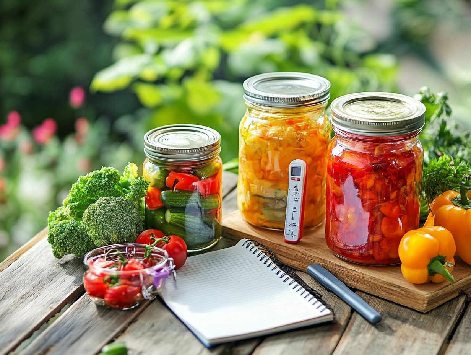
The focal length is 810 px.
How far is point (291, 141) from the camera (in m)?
0.82
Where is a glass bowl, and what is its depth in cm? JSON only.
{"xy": [125, 274], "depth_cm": 73.8}
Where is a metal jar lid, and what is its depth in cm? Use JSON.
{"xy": [377, 113], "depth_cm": 77.2}
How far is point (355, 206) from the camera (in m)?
0.77
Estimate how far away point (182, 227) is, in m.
0.82
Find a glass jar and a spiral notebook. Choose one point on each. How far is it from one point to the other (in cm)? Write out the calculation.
Glass jar: pixel (373, 176), depth ≈ 75.8 cm
Spiral notebook: pixel (241, 295), depth ≈ 76.7 cm
Difference in the image plane ≈ 16.8 cm
Depth difference = 76.7 − 75.8 = 0.9 cm
Straight-line distance = √(difference in the image plane² + depth difference²) = √(16.8² + 0.9²) = 16.8 cm
